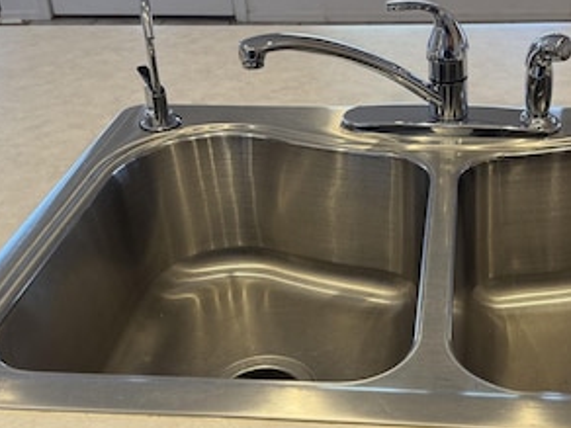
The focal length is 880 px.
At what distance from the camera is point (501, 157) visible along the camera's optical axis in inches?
41.4

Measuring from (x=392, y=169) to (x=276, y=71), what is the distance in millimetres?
333

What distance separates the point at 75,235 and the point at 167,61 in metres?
0.49

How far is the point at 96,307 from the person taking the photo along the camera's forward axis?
1028 mm

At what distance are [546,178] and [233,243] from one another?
0.43 metres

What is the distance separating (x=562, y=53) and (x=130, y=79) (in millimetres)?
650

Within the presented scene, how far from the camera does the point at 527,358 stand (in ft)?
3.38

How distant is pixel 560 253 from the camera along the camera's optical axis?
111cm

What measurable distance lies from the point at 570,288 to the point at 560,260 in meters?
0.04

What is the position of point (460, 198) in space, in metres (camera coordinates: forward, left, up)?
(1.01, -0.20, 0.02)

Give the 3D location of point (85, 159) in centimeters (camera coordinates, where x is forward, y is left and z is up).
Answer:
(109, 24, 7)

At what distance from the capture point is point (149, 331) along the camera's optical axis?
3.67ft

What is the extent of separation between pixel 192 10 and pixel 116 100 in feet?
10.4

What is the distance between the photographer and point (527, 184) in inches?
42.2

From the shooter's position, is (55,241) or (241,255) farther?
(241,255)

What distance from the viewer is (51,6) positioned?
4.44 meters

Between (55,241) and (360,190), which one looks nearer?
(55,241)

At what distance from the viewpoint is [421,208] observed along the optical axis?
1.05 m

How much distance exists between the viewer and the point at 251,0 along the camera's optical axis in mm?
4254

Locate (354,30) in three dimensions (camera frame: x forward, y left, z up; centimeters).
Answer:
(149, -12, 31)
